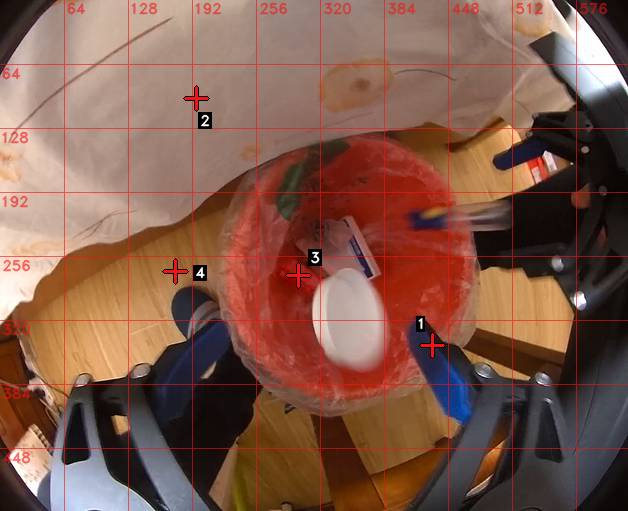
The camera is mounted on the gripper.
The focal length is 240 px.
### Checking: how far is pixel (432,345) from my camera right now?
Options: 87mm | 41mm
87mm

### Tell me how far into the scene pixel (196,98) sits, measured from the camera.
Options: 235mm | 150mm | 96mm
96mm

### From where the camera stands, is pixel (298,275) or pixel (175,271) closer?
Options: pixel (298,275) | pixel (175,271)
pixel (298,275)

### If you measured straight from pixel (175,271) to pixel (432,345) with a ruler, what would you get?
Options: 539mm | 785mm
539mm

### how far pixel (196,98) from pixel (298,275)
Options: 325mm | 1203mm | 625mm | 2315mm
325mm

